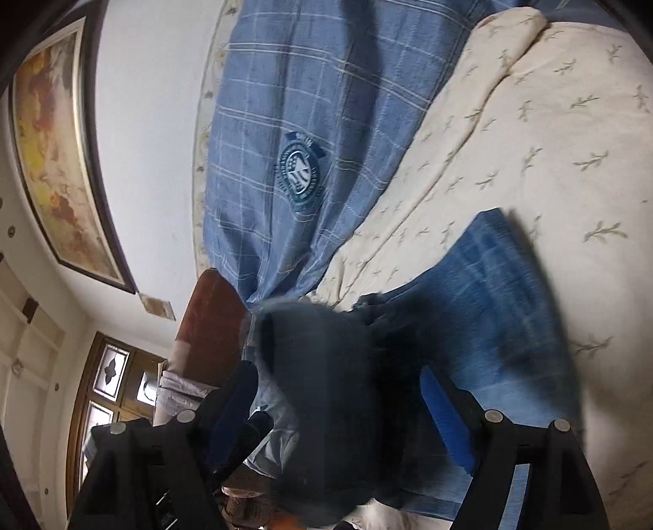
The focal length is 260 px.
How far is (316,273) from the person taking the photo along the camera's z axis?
2.123ft

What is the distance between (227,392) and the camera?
81 millimetres

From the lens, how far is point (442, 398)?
8.0 centimetres

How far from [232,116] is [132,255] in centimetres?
128.3

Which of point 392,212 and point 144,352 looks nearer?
point 392,212

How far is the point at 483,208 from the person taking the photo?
0.183 metres

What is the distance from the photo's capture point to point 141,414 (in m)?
1.892

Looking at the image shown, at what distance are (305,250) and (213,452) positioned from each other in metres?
0.558

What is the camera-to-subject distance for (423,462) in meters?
0.144

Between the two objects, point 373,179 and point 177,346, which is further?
point 177,346

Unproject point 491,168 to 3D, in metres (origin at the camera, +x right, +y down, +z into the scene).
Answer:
(0.138, -0.086, 0.177)

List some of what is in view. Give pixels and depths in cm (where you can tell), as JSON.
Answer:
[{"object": "cream sheet", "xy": [563, 121]}, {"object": "blue checked blanket", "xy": [310, 121], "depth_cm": 42.4}, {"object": "pants", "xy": [500, 298], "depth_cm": 12.1}]

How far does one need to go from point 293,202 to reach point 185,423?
1.648 feet

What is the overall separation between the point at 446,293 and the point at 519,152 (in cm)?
12.4

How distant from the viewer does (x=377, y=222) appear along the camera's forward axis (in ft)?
1.389

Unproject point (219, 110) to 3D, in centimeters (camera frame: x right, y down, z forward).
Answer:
(-25.1, -36.9, 49.3)

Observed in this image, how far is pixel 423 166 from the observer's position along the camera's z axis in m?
0.303

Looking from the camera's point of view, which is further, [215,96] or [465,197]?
[215,96]
